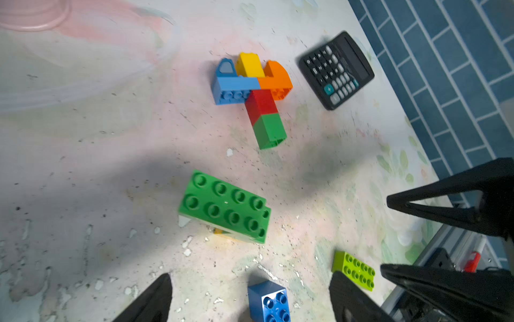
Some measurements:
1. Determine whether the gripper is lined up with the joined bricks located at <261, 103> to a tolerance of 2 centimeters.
No
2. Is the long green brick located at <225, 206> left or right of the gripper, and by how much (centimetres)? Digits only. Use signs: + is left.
2.0
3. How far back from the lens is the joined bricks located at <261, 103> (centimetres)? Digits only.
26.1
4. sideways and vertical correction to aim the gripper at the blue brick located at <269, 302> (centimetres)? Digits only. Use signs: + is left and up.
[-1.9, -11.2]
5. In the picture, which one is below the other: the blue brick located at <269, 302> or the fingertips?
The blue brick located at <269, 302>
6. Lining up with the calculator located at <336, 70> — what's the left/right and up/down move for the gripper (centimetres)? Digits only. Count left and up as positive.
[-17.9, 9.7]
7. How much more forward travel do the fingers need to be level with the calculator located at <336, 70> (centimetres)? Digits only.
36.0
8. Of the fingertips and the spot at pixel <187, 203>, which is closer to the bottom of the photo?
The fingertips
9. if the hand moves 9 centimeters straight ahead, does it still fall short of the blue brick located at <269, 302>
No
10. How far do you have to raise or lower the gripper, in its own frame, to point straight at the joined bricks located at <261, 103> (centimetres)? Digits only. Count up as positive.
5.4
